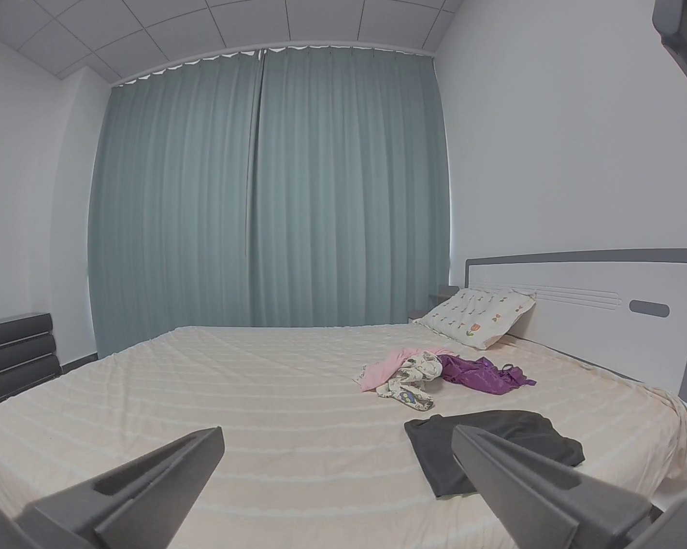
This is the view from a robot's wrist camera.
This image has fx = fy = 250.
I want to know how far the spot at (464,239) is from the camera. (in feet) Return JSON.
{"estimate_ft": 5.8}
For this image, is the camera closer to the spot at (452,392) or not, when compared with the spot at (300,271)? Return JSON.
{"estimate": true}
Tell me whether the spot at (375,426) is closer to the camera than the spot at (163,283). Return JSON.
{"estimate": true}
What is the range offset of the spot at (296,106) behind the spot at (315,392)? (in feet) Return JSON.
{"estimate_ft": 4.1}
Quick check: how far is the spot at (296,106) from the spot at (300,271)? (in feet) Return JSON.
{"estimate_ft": 4.6}
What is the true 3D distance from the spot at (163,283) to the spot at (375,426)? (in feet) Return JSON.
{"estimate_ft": 6.9}
